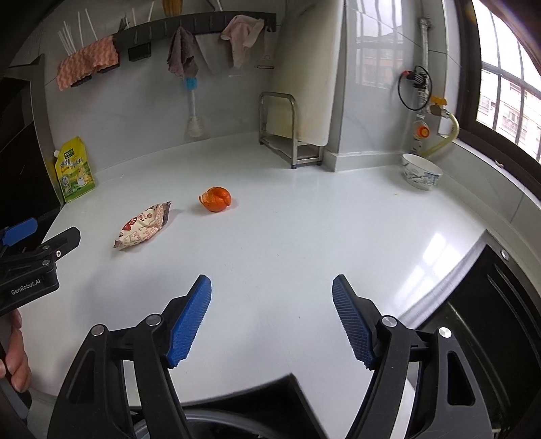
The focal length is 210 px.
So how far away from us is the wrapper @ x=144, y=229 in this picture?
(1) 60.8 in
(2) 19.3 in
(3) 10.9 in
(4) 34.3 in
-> 3
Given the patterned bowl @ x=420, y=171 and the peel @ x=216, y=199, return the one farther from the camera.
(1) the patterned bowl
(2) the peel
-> 1
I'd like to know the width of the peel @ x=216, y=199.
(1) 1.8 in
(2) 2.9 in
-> 1
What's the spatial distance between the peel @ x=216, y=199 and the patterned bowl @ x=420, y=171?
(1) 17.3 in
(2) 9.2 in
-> 1
